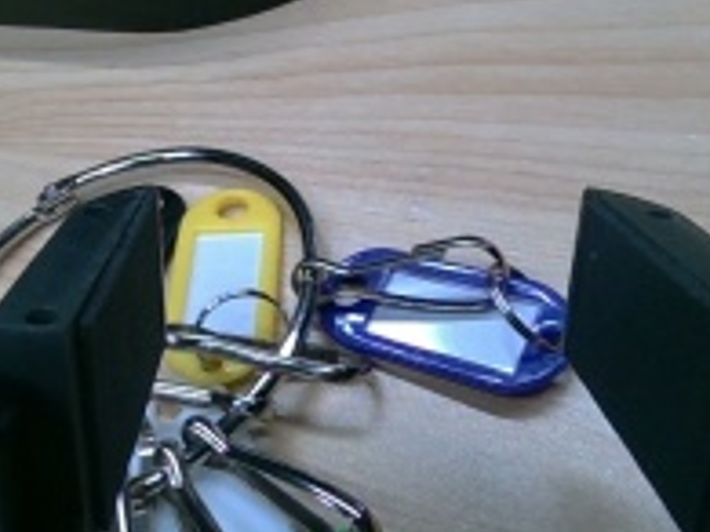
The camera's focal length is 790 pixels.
quick check: the spot at 405,296 or the spot at 132,399 closer to cam?
the spot at 132,399

Let me check the distance from the spot at 132,399 to the spot at 405,296.
~6.9 cm

Hey, which is nearer the camera, the spot at 631,373 or the spot at 402,431?
the spot at 631,373

In three-dimensional space, how far apart are the spot at 547,329 and the spot at 387,355?
~2.7 cm

Please compute the straight-line distance between the spot at 402,431 and the spot at 631,373.
~5.4 cm

